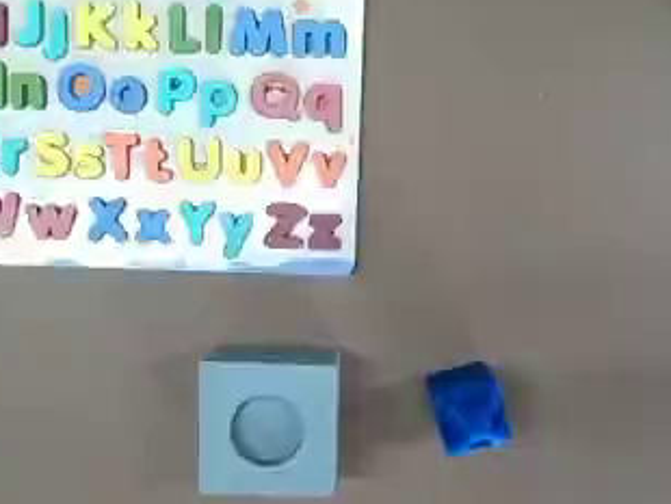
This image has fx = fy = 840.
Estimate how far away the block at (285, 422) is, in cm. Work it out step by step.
Actual size ≈ 9.2 cm
Edges: (200, 422), (338, 422)
Size in the image = 338 - 200 = 138 px
Distance from the camera = focal length * actual size / size in the image = 840 * 9.2 / 138 = 56.0 cm
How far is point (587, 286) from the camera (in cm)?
62.5
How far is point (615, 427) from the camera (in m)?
0.638
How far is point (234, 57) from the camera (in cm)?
59.8
